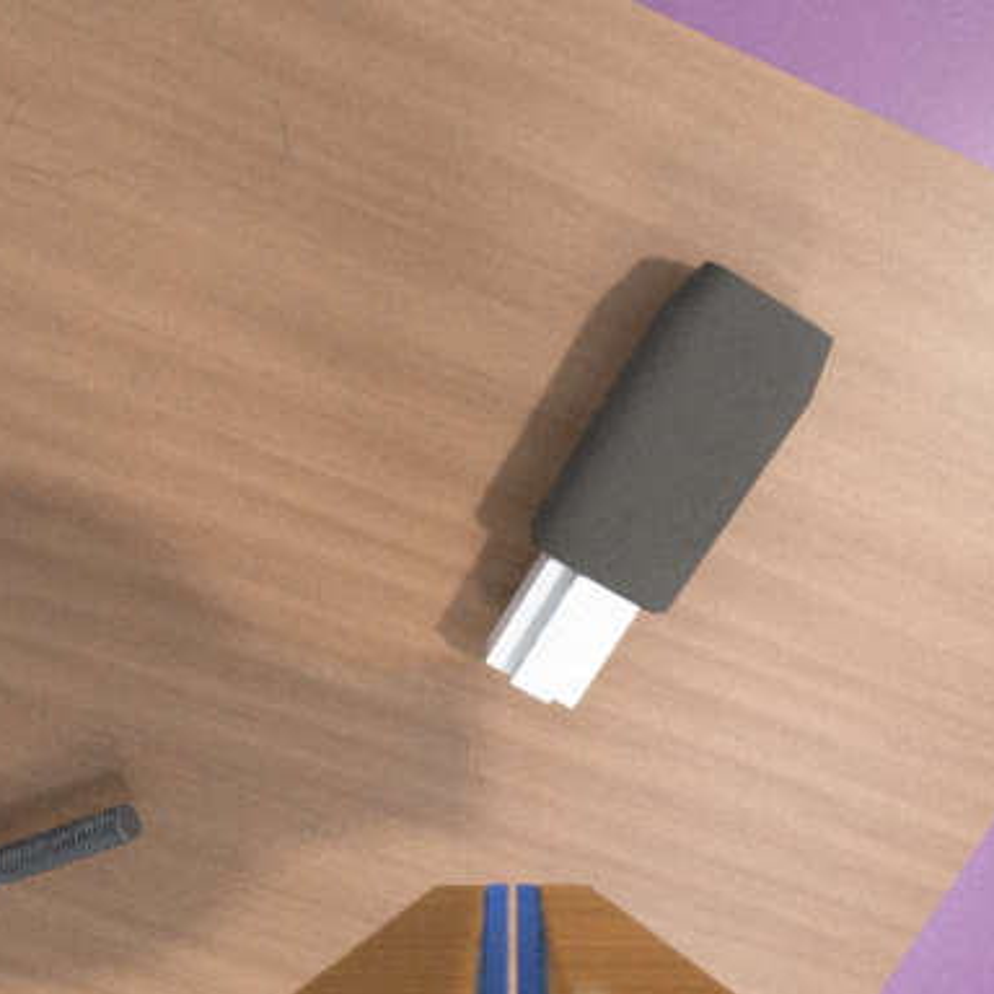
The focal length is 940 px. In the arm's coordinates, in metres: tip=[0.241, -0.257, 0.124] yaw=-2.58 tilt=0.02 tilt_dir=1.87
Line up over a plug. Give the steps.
Plug: pixel (656, 474)
Spot straight below the gripper: (512, 768)
Offset right in the image ≈ 0.015 m
Offset up in the image ≈ 0.040 m
Image right, in the arm's axes = (cos(yaw), sin(yaw)) = (cos(-2.58), sin(-2.58)) = (-0.846, -0.533)
Image up, in the arm's axes = (-sin(yaw), cos(yaw)) = (0.533, -0.846)
Move = offset right × image right + offset up × image up = 0.015 × (-0.846, -0.533) + 0.040 × (0.533, -0.846) = (0.009, -0.042) m
Goal = tip + move = (0.241, -0.257) + (0.009, -0.042) = (0.250, -0.299) m
Distance to move = √(0.009² + (-0.042)²) = 0.043 m
Already lined up (within 0.02 m)? 0.043 ≥ 0.02, so no
